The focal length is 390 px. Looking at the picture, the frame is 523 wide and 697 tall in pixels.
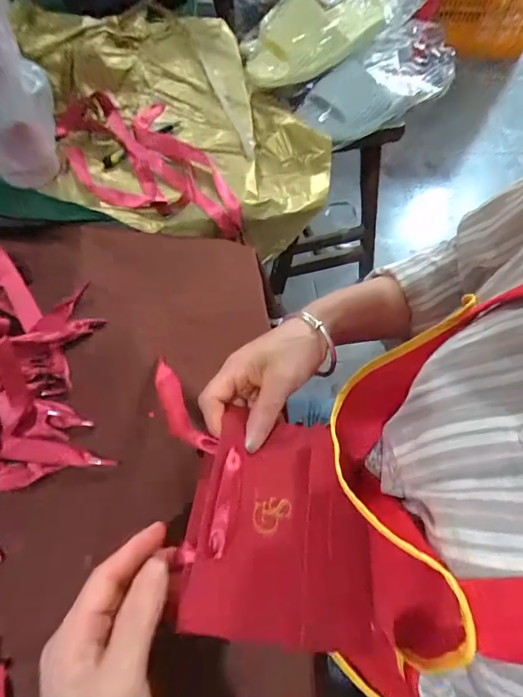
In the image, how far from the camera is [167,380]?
335 millimetres

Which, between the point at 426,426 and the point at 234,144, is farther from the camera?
the point at 234,144

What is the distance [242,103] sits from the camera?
59.5cm

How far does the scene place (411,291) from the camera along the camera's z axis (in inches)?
12.88

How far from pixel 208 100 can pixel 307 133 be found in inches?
6.22

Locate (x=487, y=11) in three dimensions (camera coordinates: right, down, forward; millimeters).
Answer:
(968, -1449, 1665)

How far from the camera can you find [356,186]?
1212 millimetres

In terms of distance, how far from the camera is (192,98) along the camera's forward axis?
574mm

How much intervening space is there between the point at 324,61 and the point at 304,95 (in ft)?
0.179

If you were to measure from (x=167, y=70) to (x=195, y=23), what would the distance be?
0.125 metres

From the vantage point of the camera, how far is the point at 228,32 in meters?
0.666

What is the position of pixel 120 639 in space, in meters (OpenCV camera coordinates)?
(-0.069, 0.142, 0.189)

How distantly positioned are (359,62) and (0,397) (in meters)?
0.732

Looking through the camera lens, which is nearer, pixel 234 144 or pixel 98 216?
pixel 98 216

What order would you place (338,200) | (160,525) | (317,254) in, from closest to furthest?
(160,525) < (317,254) < (338,200)

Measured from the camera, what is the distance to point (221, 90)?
23.15 inches

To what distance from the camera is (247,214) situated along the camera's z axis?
0.514 meters

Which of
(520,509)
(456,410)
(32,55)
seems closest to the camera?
(520,509)

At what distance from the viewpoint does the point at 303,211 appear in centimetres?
56.8

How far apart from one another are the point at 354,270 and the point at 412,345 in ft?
2.726

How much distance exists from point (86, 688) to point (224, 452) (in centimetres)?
12.9

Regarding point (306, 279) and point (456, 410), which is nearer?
point (456, 410)

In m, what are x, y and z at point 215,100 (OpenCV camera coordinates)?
(-0.068, -0.371, 0.579)
